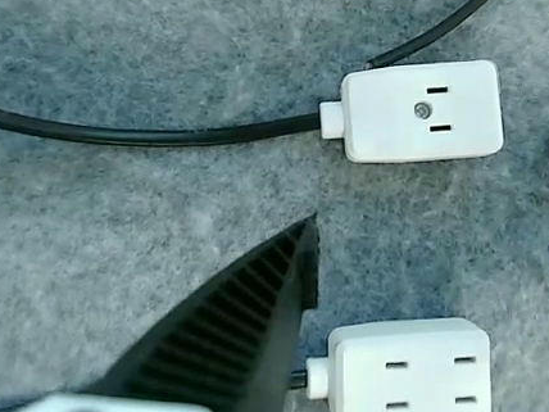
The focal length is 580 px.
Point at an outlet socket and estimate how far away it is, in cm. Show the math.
Pixel: (409, 374)
Edge pixels: (308, 381), (491, 372)
Apparent span = sqrt((491 - 308)**2 + (381 - 372)**2) = 183 px
Actual span ~ 5.7 cm
Depth = focal length * actual span / apparent span = 580 * 5.7 / 183 = 18.1 cm
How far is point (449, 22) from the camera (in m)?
0.223
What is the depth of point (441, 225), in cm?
20.3
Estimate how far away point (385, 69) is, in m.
0.191
